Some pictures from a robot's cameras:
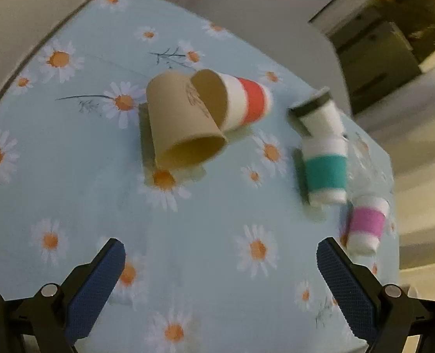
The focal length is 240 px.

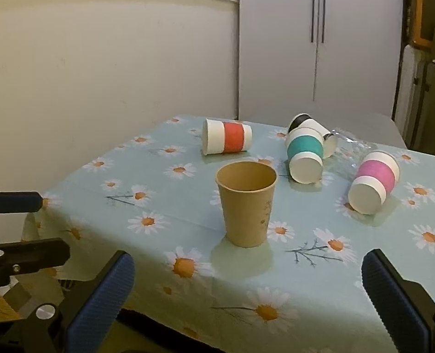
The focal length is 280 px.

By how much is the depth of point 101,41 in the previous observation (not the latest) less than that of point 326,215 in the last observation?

5.1 inches

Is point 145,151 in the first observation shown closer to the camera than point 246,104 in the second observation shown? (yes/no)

yes

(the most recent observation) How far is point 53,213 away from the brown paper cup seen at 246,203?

approximately 13.1 inches

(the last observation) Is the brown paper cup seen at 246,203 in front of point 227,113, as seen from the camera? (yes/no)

yes

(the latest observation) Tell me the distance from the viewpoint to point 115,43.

approximately 34.7 inches

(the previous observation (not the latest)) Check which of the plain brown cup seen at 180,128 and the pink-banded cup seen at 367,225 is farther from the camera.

the pink-banded cup

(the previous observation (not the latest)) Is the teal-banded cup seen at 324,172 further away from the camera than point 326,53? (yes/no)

no

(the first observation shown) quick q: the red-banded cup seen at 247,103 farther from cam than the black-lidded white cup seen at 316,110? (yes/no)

no

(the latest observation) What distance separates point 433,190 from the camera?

approximately 16.0 inches

